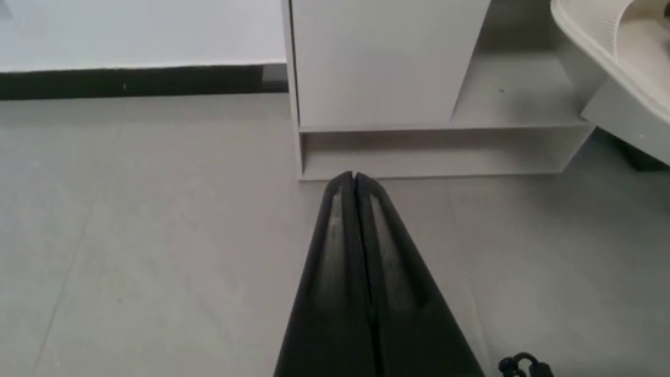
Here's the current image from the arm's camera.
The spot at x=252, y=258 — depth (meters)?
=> around 0.688m
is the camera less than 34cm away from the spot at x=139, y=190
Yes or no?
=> no
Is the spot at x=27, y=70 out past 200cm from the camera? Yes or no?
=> no
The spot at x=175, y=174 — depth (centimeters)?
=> around 78.6cm
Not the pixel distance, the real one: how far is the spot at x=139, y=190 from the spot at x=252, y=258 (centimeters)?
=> around 27.4cm
